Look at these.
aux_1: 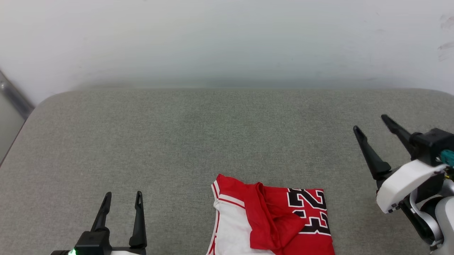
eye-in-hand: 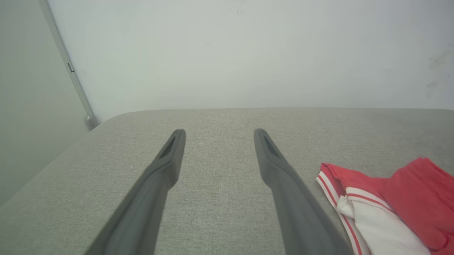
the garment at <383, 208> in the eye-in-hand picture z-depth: 19 centimeters
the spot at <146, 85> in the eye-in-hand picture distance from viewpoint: 71 centimeters
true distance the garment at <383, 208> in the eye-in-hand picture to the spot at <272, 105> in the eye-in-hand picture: 54 centimeters
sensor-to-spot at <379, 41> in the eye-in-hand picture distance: 57 centimeters
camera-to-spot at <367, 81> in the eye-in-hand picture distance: 64 centimeters
